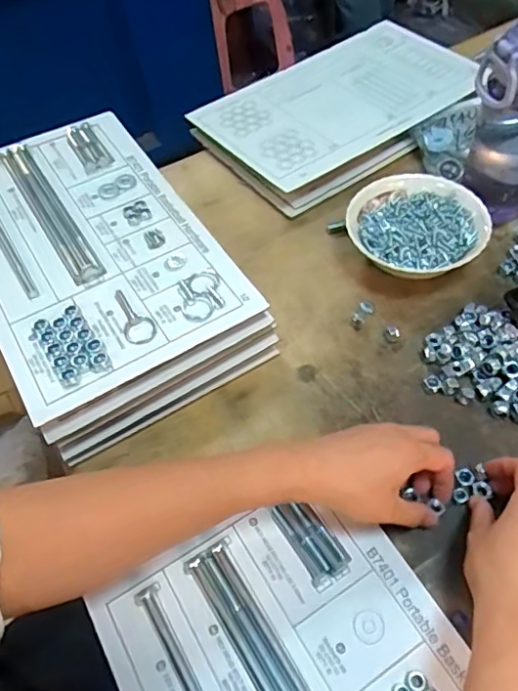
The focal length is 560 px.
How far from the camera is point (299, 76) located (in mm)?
796

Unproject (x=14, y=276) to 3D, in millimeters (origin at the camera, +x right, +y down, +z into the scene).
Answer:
(-238, -68, 554)

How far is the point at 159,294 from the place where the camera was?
1.742 ft

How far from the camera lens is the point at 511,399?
0.50m

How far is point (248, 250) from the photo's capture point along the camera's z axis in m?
0.65

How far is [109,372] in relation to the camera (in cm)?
48.1

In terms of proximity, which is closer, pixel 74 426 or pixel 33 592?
pixel 33 592

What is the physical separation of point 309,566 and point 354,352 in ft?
0.71

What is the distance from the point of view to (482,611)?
34.2cm

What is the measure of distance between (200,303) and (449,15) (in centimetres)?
253.1

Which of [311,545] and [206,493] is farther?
[311,545]

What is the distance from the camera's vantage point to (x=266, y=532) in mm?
459

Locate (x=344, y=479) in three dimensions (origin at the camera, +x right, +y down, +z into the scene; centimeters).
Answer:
(6.2, 9.7, 40.3)

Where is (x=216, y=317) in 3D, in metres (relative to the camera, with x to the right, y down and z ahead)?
(-0.039, -0.026, 0.513)

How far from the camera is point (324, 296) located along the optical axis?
0.61m

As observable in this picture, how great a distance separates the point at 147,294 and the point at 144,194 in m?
0.15

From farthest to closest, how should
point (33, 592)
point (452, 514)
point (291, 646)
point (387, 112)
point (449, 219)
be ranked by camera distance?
1. point (387, 112)
2. point (449, 219)
3. point (452, 514)
4. point (291, 646)
5. point (33, 592)

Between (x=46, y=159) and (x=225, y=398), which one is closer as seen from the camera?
(x=225, y=398)

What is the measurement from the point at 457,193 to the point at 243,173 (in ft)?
0.88

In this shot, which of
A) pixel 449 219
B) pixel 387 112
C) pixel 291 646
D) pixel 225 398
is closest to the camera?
pixel 291 646

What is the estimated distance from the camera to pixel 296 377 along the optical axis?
0.55 m

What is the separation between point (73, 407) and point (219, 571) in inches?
7.02

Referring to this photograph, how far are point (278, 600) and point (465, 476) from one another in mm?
186
